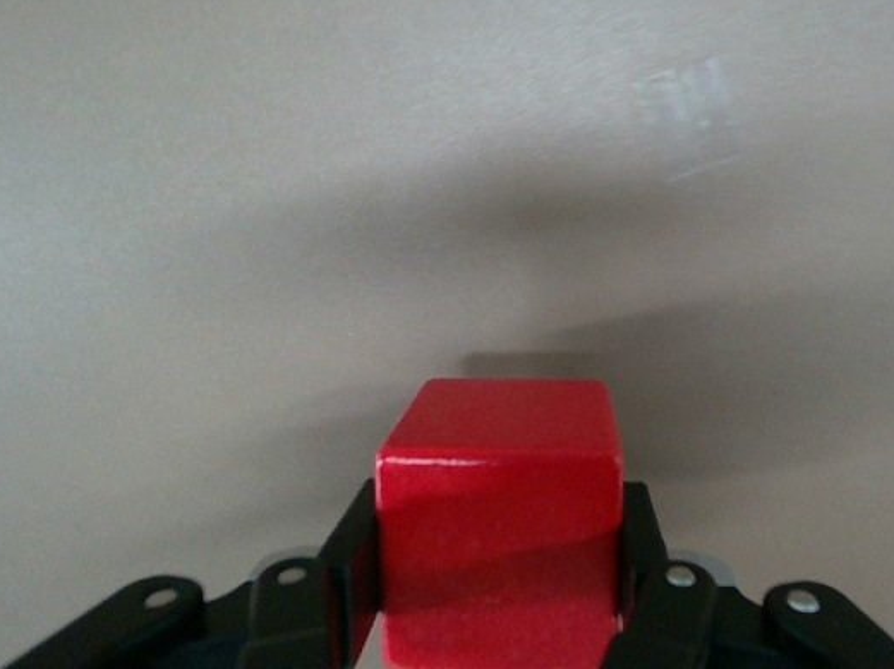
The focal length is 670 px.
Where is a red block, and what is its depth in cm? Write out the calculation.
Location: (500, 476)
Opposite edges: (380, 524), (620, 524)
Span in pixels = 620 - 380 = 240 px
Physical span ~ 4.8 cm
Distance = focal length * physical span / span in pixels = 670 * 4.8 / 240 = 13.4 cm
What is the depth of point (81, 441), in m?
0.212
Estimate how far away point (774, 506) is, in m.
0.214
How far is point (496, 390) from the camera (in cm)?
17.3
